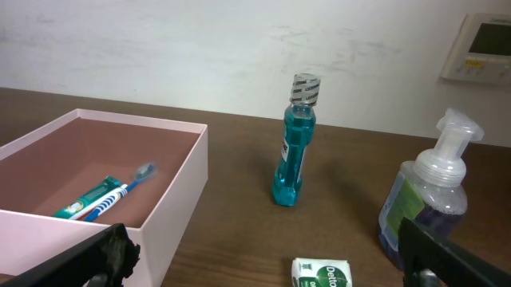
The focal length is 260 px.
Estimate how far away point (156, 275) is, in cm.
23.2
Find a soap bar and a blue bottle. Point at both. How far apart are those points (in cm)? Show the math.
Soap bar: pixel (314, 272), depth ≈ 24.1 cm
Blue bottle: pixel (299, 115), depth ≈ 30.0 cm
Gap across the image ≈ 15.3 cm
Depth gap = 30.0 - 24.1 = 5.9 cm
Distance = sqrt(gap across the image^2 + depth gap^2) = sqrt(15.3^2 + 5.9^2) = 16.4 cm
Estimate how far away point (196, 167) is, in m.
0.324
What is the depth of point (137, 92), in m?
0.635
